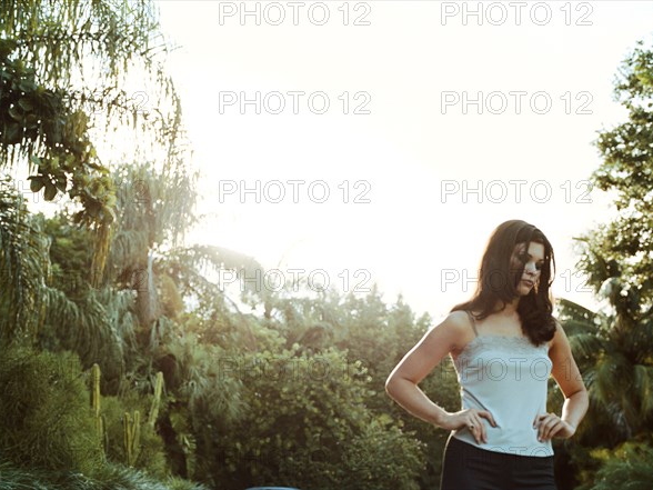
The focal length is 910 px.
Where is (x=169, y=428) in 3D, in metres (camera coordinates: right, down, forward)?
(-3.32, 3.87, 19.19)

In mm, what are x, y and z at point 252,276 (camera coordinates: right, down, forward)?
(-1625, 685, 20018)

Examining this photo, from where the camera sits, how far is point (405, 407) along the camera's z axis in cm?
287

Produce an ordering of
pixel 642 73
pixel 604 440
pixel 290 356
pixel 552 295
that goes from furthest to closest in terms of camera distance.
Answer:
1. pixel 604 440
2. pixel 290 356
3. pixel 642 73
4. pixel 552 295

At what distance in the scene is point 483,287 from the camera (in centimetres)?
291

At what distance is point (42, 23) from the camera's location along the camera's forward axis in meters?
7.76

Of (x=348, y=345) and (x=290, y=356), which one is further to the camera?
(x=348, y=345)

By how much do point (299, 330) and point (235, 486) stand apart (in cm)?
526

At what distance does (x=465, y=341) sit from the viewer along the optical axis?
2.85m

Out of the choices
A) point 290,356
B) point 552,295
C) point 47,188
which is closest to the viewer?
point 552,295

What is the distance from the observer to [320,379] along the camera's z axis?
2069 centimetres

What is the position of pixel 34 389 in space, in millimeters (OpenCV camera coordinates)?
(-3005, 1488, 9379)

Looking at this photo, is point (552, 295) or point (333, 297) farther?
point (333, 297)

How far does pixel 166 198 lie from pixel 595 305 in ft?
64.6

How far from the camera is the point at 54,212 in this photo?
1996 cm

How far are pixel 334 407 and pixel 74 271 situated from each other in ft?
22.1

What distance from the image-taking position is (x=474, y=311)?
9.48 feet

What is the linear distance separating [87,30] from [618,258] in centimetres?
1355

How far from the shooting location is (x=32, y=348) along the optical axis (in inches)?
410

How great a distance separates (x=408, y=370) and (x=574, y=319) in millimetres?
26181

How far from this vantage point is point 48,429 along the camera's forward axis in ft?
30.2

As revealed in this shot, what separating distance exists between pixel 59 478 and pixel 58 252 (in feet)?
34.1

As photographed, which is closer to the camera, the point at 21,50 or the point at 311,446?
the point at 21,50
